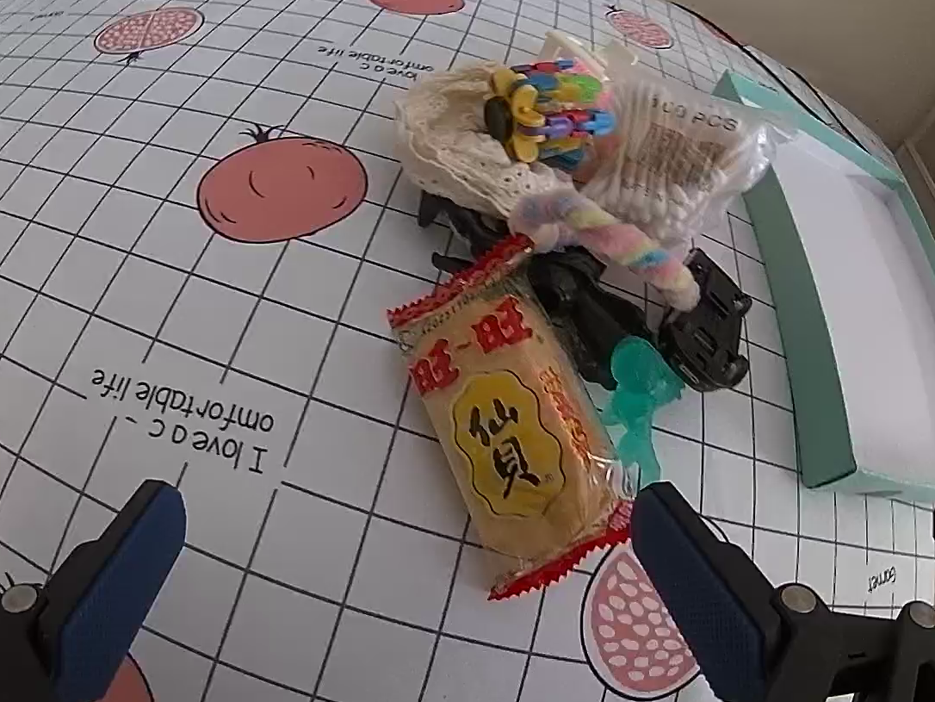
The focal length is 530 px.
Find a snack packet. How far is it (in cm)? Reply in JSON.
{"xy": [529, 451], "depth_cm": 13.0}
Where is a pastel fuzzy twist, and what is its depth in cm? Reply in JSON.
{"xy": [558, 218], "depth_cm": 15.1}
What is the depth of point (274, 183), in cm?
19.5
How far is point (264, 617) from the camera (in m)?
0.122
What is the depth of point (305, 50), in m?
0.246
